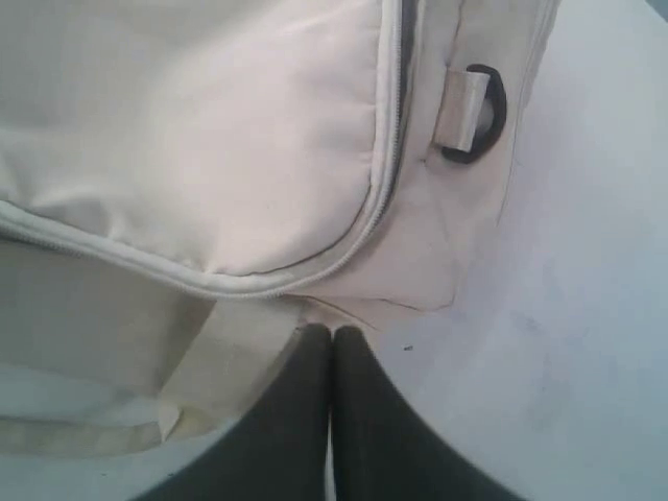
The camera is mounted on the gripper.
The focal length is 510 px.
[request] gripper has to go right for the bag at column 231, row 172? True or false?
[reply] False
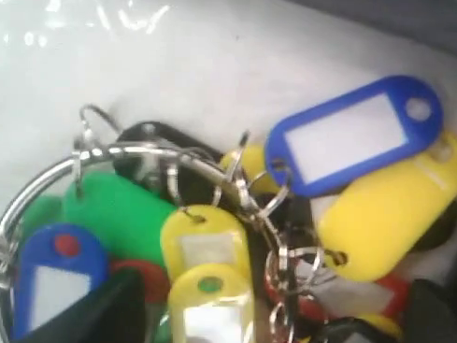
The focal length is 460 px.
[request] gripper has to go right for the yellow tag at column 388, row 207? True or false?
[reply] True
